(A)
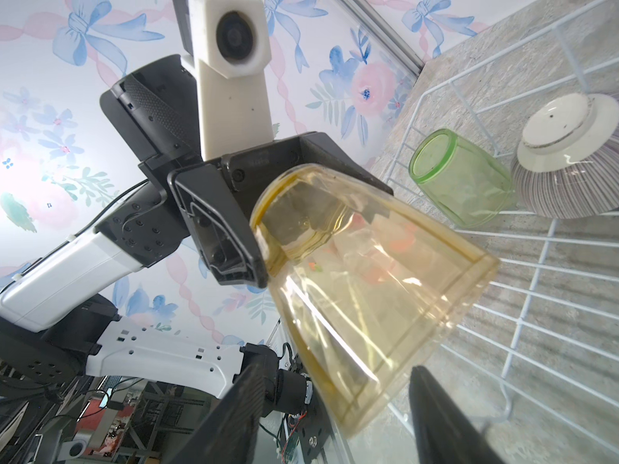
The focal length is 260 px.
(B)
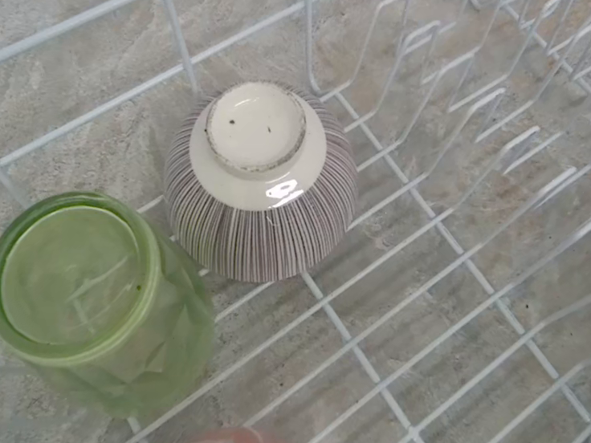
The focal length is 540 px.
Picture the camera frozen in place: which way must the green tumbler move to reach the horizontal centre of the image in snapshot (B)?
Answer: right
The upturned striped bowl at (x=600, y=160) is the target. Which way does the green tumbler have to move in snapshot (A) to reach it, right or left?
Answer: right
